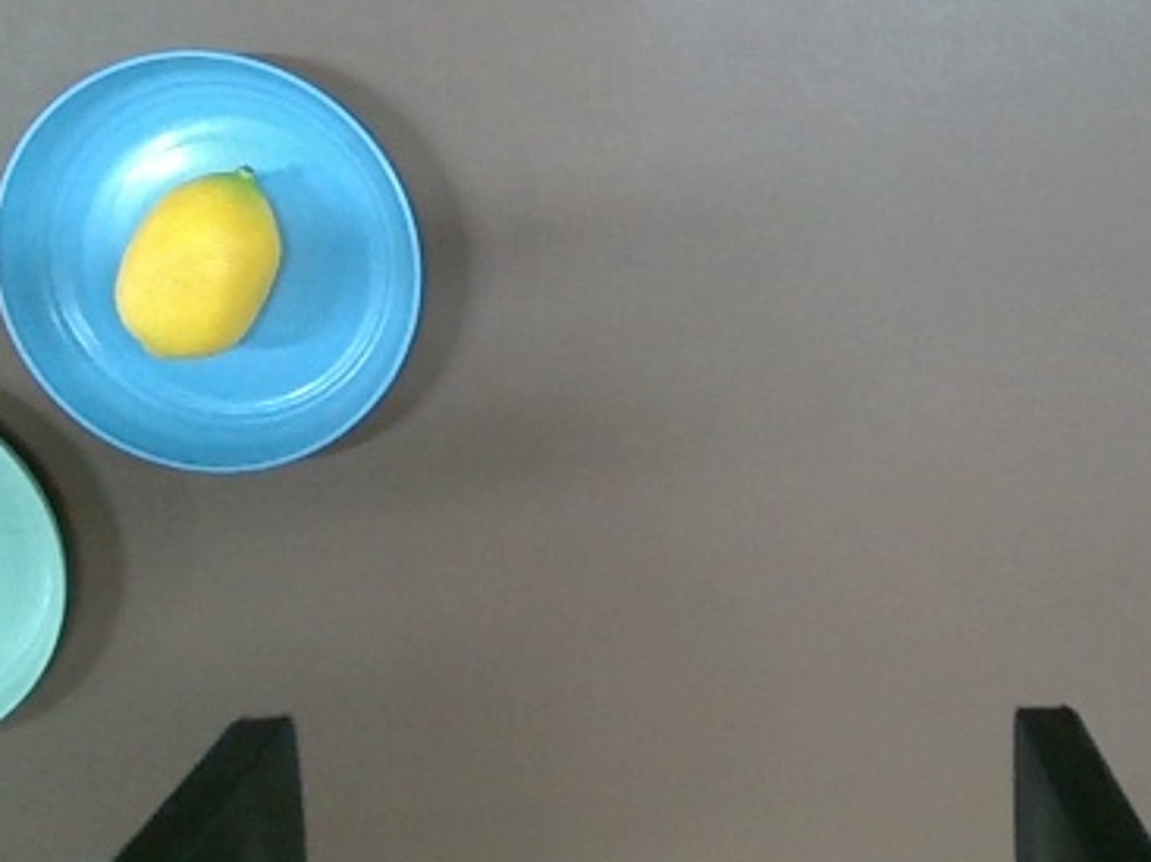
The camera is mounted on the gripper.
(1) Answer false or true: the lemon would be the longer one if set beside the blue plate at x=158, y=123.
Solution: false
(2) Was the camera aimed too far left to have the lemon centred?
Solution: no
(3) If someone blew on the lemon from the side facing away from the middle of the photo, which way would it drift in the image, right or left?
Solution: right
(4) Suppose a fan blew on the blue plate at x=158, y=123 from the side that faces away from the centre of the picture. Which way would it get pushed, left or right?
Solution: right
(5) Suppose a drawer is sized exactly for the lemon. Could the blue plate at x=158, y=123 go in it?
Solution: no
